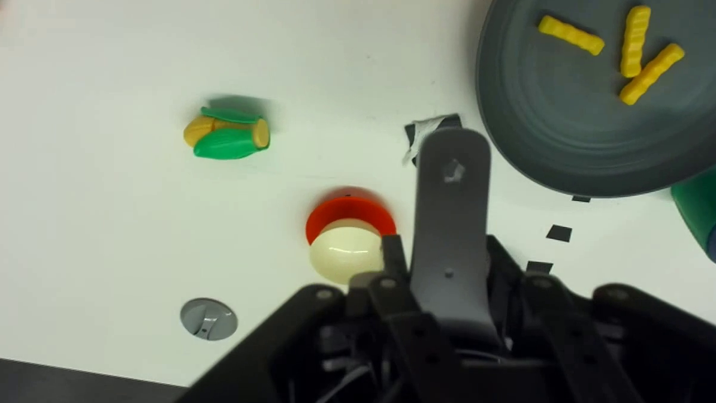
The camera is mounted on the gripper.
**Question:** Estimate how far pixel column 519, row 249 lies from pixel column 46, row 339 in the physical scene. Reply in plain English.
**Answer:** distance from pixel column 46, row 339 to pixel column 519, row 249 is roughly 65 cm

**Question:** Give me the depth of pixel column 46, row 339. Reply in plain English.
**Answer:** From where the picture was taken, pixel column 46, row 339 is about 62 cm away.

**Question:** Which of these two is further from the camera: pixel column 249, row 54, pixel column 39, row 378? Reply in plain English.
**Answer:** Comparing how far pixel column 249, row 54 and pixel column 39, row 378 are from the camera, the farther is pixel column 39, row 378.

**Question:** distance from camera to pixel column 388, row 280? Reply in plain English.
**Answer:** Pixel column 388, row 280 is at a depth of 13 cm.

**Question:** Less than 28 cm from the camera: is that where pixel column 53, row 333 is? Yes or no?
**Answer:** No

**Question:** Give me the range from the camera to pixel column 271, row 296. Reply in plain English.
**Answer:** Pixel column 271, row 296 sits 54 cm from the camera.

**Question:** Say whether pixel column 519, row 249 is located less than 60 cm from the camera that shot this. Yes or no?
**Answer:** Yes

